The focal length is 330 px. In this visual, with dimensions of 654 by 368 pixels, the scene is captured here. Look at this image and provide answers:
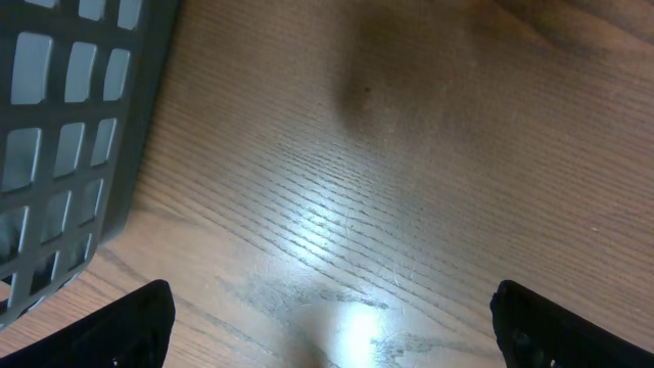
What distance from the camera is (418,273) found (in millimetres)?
216

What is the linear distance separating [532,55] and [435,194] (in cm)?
9.2

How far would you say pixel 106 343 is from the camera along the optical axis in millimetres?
73

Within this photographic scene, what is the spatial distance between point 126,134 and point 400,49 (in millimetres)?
168

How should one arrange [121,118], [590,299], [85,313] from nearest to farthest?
1. [121,118]
2. [590,299]
3. [85,313]

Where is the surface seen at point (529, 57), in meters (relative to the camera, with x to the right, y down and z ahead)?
(0.109, -0.069, 0.178)

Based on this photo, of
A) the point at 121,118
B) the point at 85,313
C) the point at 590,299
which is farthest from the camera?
the point at 85,313

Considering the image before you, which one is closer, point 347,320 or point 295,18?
point 295,18

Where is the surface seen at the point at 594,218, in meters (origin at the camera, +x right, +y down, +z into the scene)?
(0.154, 0.019, 0.191)

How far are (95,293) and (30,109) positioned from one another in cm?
20.4

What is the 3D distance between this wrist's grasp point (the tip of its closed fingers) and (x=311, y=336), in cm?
16.6

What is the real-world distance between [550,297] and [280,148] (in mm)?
194

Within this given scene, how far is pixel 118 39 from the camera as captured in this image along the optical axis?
15.3cm

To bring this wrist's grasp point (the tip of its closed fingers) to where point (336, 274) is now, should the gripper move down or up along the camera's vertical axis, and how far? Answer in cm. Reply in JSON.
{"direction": "down", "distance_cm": 2.7}

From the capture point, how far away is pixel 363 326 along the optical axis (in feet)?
0.761

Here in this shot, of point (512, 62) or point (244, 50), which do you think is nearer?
point (512, 62)

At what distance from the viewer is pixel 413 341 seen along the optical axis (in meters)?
0.228

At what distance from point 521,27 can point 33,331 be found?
0.437 meters

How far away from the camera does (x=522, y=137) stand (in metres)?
0.188

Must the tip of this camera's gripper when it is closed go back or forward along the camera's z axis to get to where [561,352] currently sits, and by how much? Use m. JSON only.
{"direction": "back", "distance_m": 0.031}

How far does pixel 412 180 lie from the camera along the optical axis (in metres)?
0.204

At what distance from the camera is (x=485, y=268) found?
0.682 ft

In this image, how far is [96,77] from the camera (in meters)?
0.150

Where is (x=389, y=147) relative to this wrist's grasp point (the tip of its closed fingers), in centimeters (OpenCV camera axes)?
(3.8, -5.6, 10.6)

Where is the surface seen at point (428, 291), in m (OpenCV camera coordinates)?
(0.065, 0.070, 0.218)

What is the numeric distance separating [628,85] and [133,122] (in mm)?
279
